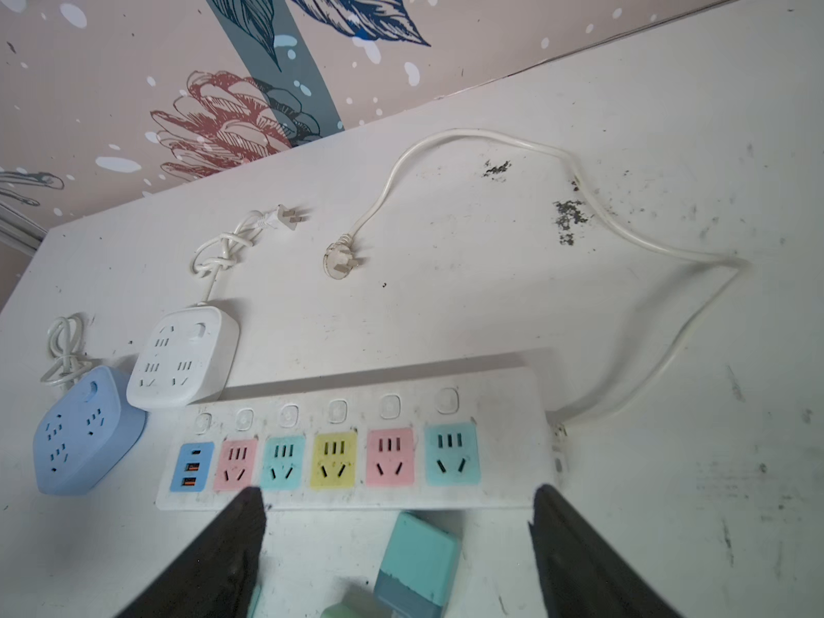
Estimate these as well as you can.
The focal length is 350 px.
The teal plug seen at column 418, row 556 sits 0.15 meters from the gripper's fingertips.
